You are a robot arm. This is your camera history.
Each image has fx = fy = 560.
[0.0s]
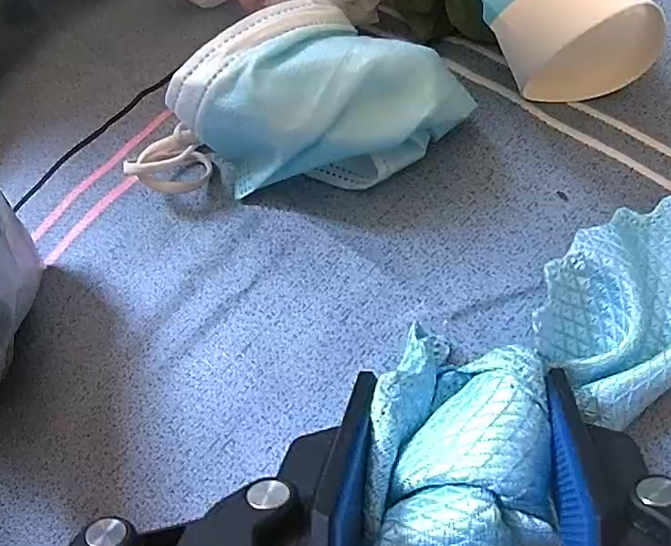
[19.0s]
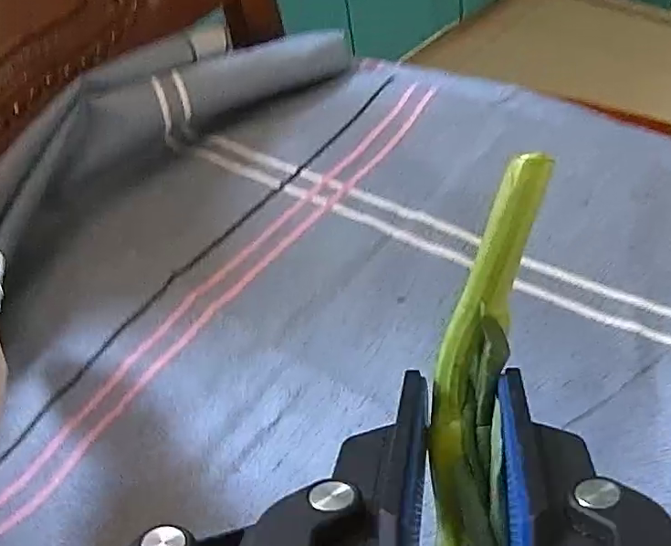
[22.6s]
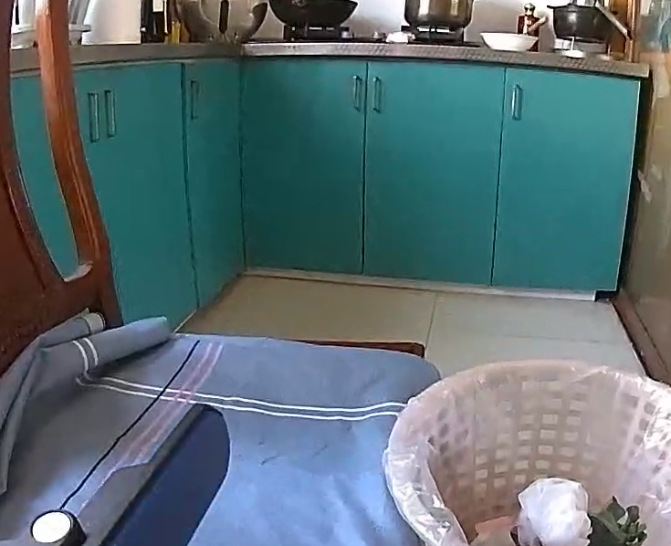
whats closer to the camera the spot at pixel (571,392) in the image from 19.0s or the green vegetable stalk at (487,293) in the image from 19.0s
the green vegetable stalk at (487,293) in the image from 19.0s

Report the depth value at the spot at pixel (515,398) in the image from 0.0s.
3.9 inches

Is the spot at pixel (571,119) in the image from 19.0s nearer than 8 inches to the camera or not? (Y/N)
N

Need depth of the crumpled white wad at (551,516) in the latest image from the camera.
15.5 inches

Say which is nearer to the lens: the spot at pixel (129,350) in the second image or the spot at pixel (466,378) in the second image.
the spot at pixel (466,378) in the second image

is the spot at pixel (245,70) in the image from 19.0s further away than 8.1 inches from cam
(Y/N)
Y

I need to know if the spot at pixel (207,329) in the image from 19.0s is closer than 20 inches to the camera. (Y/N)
Y

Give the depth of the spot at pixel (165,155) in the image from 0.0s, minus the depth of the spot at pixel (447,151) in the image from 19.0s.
-4.6 inches

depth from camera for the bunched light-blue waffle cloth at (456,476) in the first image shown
3.5 inches

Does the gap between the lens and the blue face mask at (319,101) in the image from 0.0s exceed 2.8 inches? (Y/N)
Y

